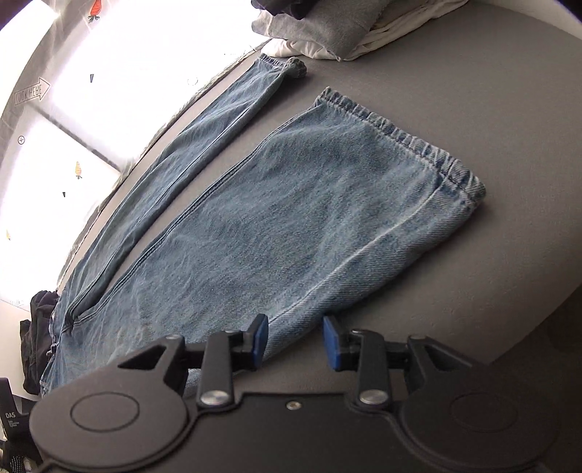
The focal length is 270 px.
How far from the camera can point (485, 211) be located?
0.453 ft

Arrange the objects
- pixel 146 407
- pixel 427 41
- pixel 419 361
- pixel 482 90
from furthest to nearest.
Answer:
pixel 427 41 → pixel 482 90 → pixel 419 361 → pixel 146 407

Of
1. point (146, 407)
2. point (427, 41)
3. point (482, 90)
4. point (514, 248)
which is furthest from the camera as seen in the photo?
point (427, 41)

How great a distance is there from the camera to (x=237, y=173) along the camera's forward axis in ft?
0.947

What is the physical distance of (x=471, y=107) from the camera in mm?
170

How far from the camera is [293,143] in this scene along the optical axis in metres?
0.242

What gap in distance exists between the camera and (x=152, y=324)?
264 mm

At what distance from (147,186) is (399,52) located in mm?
505

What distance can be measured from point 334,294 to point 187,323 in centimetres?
15.0

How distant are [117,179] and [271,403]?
2.856 ft

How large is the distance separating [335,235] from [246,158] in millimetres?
165

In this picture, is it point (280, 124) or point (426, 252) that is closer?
point (426, 252)

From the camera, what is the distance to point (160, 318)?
261 mm

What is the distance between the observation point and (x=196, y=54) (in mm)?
535

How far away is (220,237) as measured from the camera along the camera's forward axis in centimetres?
26.1

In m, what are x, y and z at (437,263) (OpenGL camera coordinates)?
(0.083, -0.006, -0.144)

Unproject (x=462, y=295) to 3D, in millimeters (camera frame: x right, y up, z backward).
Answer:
(92, -24, -129)

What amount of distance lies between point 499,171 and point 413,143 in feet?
0.220

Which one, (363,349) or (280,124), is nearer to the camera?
(363,349)

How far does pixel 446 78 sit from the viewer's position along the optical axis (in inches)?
7.73

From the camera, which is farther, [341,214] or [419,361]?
[341,214]

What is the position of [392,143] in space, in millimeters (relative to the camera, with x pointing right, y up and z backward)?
(73, 83, -186)

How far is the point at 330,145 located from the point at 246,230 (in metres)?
0.104
